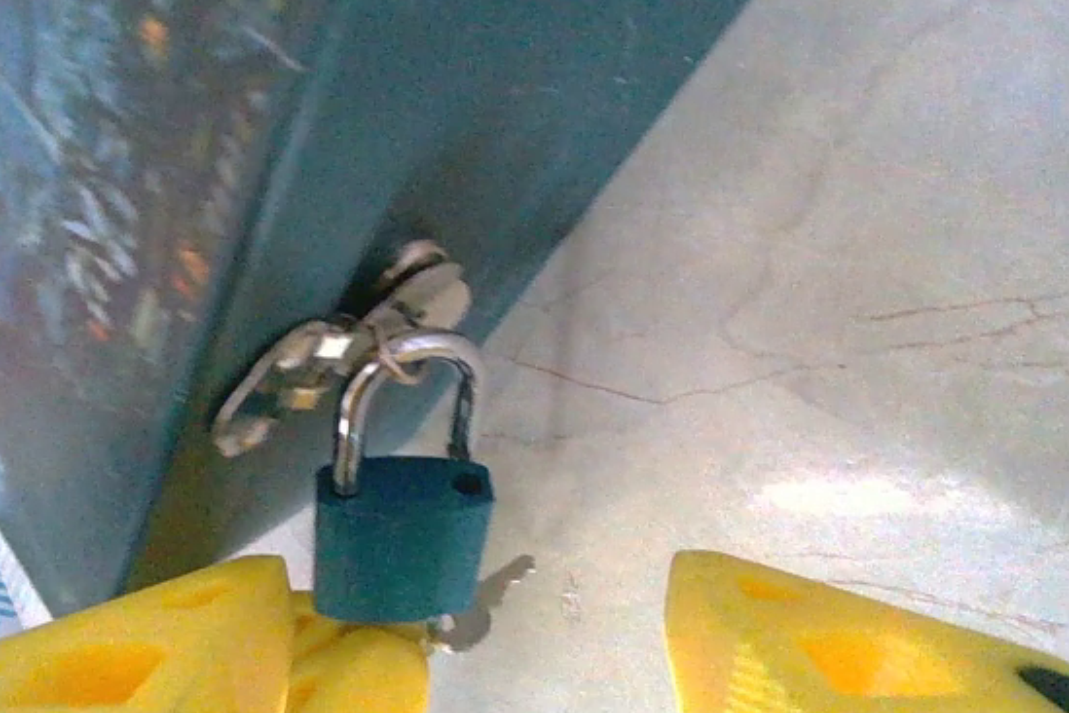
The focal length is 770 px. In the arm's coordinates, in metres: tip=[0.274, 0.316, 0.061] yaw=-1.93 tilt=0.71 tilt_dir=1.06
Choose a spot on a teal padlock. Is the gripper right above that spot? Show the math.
Teal padlock: at (402, 536)
Where the gripper would land: (666, 431)
Gap right in the image ≈ -0.013 m
Gap up in the image ≈ 0.003 m
Image right, in the arm's axes = (cos(yaw), sin(yaw)) = (cos(-1.93), sin(-1.93)) = (-0.352, -0.936)
Image up, in the arm's axes = (-sin(yaw), cos(yaw)) = (0.936, -0.352)
Move = gap right × image right + gap up × image up = -0.013 × (-0.352, -0.936) + 0.003 × (0.936, -0.352) = (0.007, 0.011) m
Target = tip + move = (0.274, 0.316) + (0.007, 0.011) = (0.281, 0.327) m
Length of the move = √(0.007² + 0.011²) = 0.013 m
Lined up (within 0.02 m)? 0.013 < 0.02, so yes
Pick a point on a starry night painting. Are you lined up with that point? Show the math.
Starry night painting: at (84, 127)
Where the gripper would land: (666, 431)
Gap right in the image ≈ -0.029 m
Gap up in the image ≈ 0.057 m
Image right, in the arm's axes = (cos(yaw), sin(yaw)) = (cos(-1.93), sin(-1.93)) = (-0.352, -0.936)
Image up, in the arm's axes = (-sin(yaw), cos(yaw)) = (0.936, -0.352)
Move = gap right × image right + gap up × image up = -0.029 × (-0.352, -0.936) + 0.057 × (0.936, -0.352) = (0.064, 0.007) m
Target = tip + move = (0.274, 0.316) + (0.064, 0.007) = (0.338, 0.323) m
Length of the move = √(0.064² + 0.007²) = 0.064 m
Lined up (within 0.02 m)? 0.064 ≥ 0.02, so no
